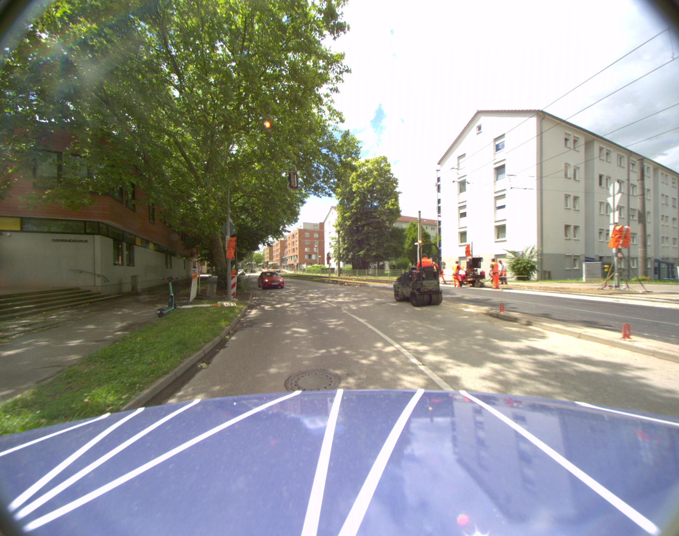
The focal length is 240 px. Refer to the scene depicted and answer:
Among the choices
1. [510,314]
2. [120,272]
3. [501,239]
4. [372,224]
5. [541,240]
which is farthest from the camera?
[372,224]

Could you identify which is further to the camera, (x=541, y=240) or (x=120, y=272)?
(x=541, y=240)

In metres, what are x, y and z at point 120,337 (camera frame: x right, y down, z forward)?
(-5.26, 1.60, 5.70)

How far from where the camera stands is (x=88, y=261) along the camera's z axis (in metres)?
12.1

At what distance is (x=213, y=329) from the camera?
247 inches

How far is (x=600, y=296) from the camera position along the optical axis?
412 inches

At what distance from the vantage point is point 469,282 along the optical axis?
15458 millimetres

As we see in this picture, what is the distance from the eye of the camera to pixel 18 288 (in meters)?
11.1

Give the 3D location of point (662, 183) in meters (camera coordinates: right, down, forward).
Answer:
(42.10, -11.40, 31.23)

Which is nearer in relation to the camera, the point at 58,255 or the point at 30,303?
the point at 30,303

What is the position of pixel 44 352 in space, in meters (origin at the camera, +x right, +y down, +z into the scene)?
(-5.87, 1.61, 4.72)

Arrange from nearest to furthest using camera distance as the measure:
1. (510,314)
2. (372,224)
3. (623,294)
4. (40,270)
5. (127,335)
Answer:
(127,335), (510,314), (623,294), (40,270), (372,224)

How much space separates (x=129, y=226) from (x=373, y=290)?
16.1m

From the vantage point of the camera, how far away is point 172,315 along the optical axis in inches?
294

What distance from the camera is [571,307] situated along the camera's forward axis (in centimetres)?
857

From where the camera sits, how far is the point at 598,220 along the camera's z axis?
23858mm

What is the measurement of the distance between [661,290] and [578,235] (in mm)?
12290

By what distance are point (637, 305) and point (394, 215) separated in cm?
2724

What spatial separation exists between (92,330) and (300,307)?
21.0ft

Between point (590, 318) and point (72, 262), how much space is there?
21311mm

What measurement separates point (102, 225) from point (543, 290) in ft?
78.9

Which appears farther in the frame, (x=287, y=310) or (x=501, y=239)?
(x=501, y=239)

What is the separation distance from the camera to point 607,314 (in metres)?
7.27
